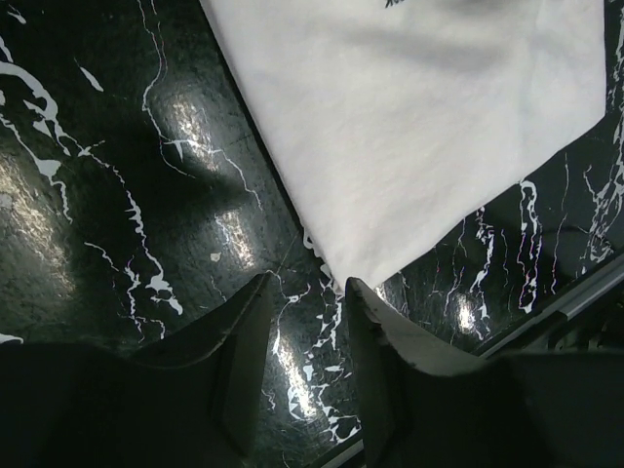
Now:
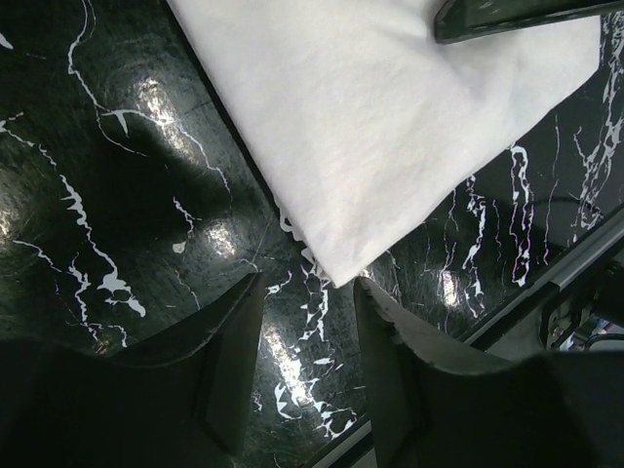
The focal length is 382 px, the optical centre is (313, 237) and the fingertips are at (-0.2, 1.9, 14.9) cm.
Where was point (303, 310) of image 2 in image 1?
[319, 320]
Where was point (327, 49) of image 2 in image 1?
[353, 97]
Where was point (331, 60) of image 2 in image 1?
[355, 107]
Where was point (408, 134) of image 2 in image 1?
[421, 171]
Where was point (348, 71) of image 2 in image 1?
[370, 116]
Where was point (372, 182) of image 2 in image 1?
[387, 212]
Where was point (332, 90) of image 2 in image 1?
[355, 131]
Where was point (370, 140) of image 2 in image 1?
[386, 176]
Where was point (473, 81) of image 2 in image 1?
[483, 126]
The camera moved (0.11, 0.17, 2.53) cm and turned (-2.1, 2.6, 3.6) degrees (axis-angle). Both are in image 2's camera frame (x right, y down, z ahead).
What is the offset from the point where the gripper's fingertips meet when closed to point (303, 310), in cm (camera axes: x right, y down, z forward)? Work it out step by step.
Match in image 1: (319, 320)
Lens distortion: small
Corrected for the turn = (319, 320) rotated by (2.1, -2.6, -3.6) degrees = (306, 305)
Disparity in y = 305 - 310 = -5 px, too small to triangulate
Depth by eye: about 22.3 cm
Right of the camera = (x - centre x) * depth / focal length = (303 - 313) * 22.3 / 382 = -0.6 cm
Down from the camera = (y - centre y) * depth / focal length = (310 - 237) * 22.3 / 382 = 4.3 cm
Offset = (right, down, depth) - fingertips = (-0.6, 4.3, 22.3) - (-0.2, 1.9, 14.9) = (-0.4, 2.4, 7.4) cm
If I closed now, would that point be between the fingertips? no
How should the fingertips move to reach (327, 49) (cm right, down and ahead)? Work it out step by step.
Match in image 1: (353, 97)
Lens distortion: small
Corrected for the turn = (353, 97) rotated by (2.1, -2.6, -3.6) degrees = (327, 80)
Disparity in y = 80 - 49 = 31 px
Pixels from centre = 80 - 237 = -157 px
Depth = (focal length * move down - pixels from centre * move ahead) / disparity = (382 * 0.17 - (-157) * 2.53) / 31 = (64.94 - (-397.21)) / 31 = 462.15 / 31 = 14.9 cm
Right of the camera = (x - centre x) * depth / focal length = (327 - 313) * 14.9 / 382 = 0.5 cm
Down from the camera = (y - centre y) * depth / focal length = (49 - 237) * 14.9 / 382 = -7.3 cm
Offset = (right, down, depth) - fingertips = (0.5, -7.3, 14.9) - (-0.2, 1.9, 14.9) = (0.7, -9.2, 0.0) cm
If I closed now, would that point be between the fingertips? no
